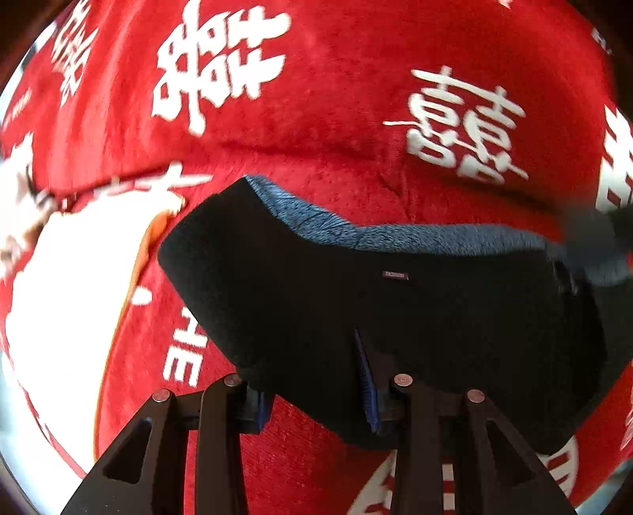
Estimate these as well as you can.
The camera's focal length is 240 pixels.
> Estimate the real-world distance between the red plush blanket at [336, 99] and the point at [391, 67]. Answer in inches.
3.2 inches.
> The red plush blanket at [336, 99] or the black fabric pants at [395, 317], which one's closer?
The black fabric pants.
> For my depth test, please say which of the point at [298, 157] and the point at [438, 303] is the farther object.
The point at [298, 157].
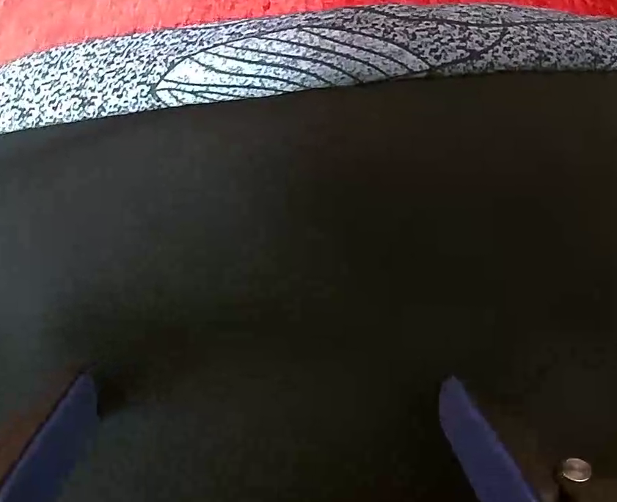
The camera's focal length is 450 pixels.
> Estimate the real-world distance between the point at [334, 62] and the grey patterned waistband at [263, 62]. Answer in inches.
0.8 inches.
